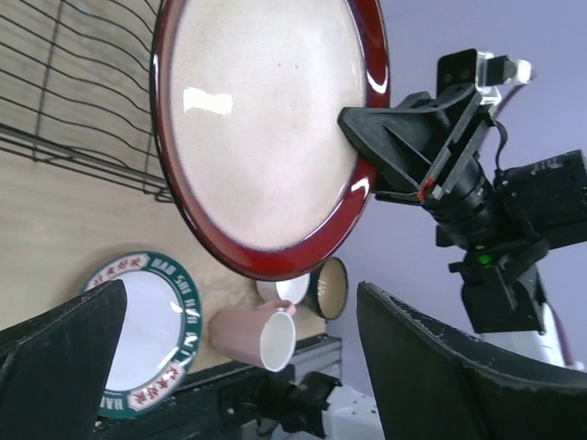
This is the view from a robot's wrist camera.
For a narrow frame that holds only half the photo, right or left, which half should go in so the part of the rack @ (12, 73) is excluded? Right.
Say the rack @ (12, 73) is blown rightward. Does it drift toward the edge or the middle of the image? The middle.
